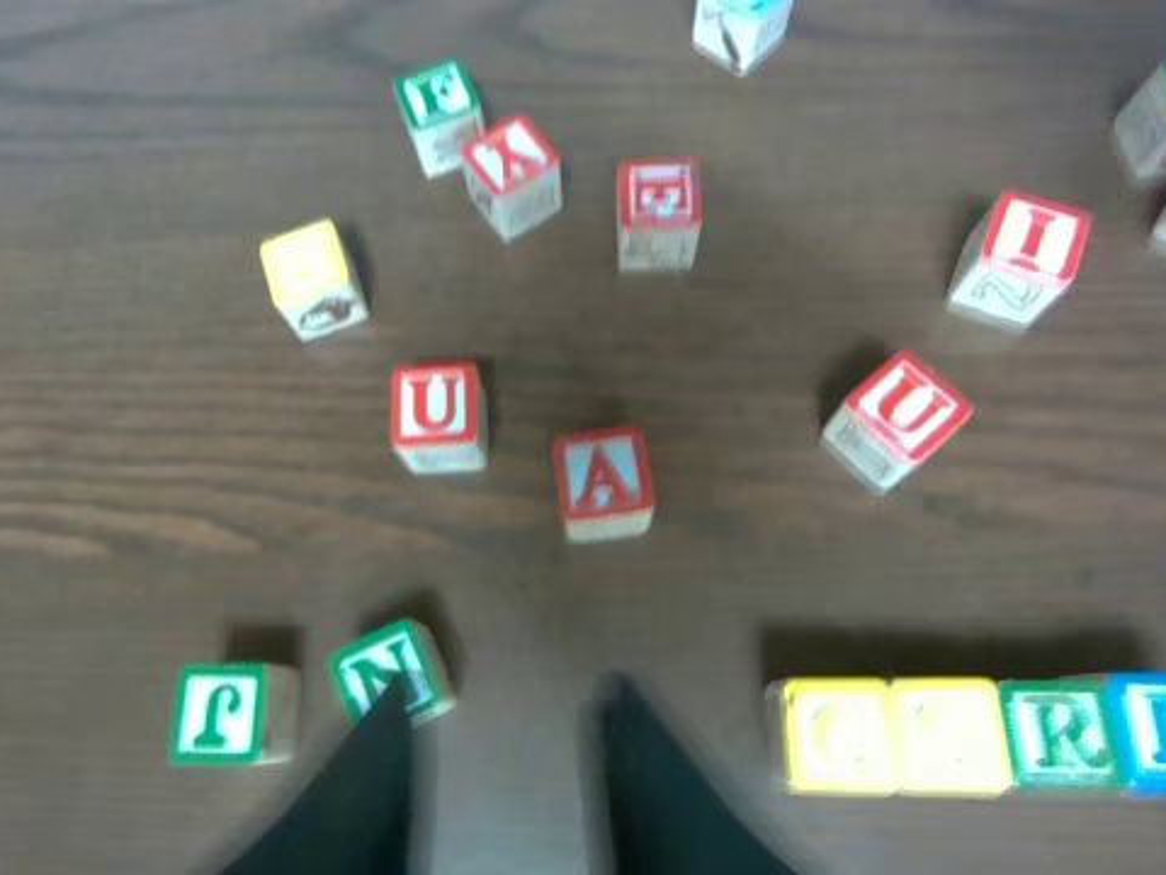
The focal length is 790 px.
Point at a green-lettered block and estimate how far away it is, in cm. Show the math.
Location: (1055, 708)
Edges: (1052, 682), (1067, 791)
Size in pixels = sqrt((1067 - 1052)^2 + (791 - 682)^2) = 110 px
Actual size: about 2.9 cm
Depth = focal length * actual size / size in pixels = 790 * 2.9 / 110 = 20.8 cm
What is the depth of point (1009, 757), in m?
0.22
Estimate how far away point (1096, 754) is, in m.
0.22
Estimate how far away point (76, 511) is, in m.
0.31
